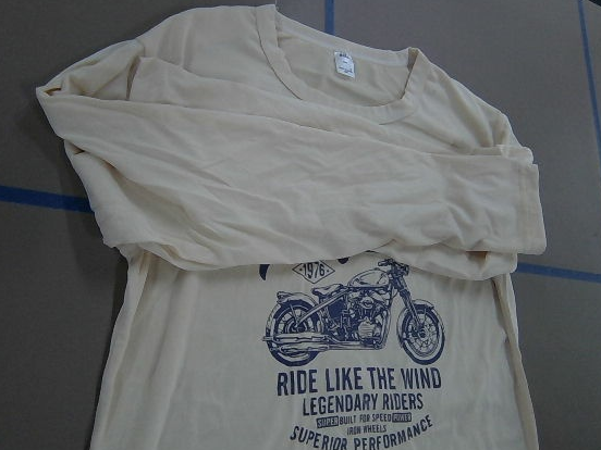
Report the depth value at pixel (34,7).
Around 35.0 centimetres.
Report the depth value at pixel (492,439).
Around 45.9 centimetres.
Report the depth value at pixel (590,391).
Around 53.5 centimetres.
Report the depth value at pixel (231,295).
Around 37.3 centimetres.
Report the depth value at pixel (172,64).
Around 38.8 centimetres.
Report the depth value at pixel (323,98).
Around 45.6 centimetres.
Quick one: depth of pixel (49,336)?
Around 31.0 centimetres.
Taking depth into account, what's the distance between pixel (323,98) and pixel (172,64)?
Around 13.8 centimetres.
